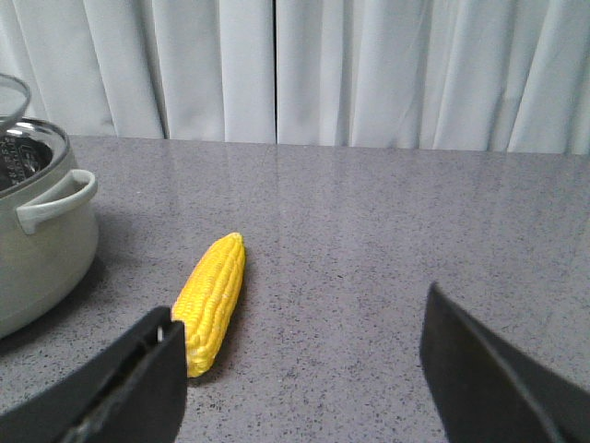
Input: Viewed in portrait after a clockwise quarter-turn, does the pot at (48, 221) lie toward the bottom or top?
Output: Top
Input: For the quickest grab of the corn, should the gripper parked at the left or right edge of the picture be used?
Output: Left
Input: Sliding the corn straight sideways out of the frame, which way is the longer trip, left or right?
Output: Right
